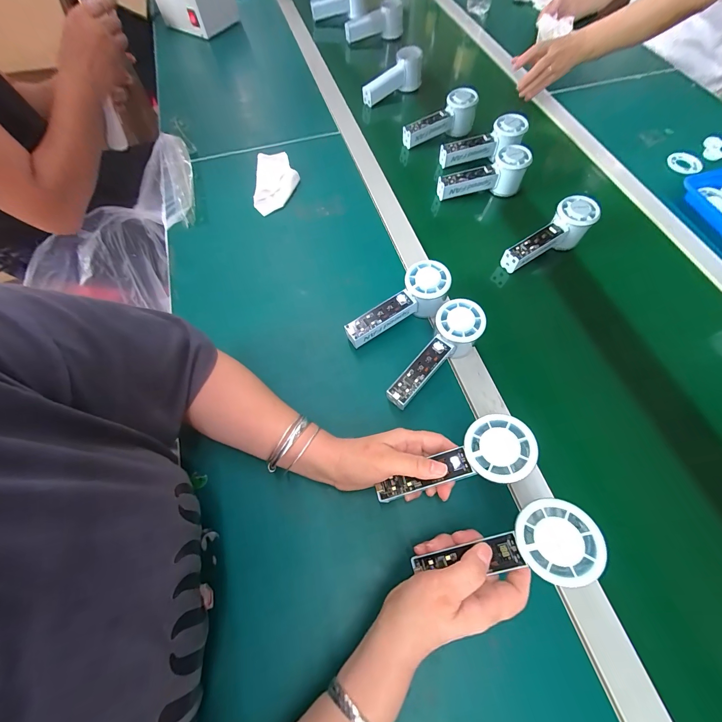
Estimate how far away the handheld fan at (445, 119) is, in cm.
61.3
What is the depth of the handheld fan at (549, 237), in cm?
48.9
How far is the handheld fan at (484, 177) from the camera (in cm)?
54.5
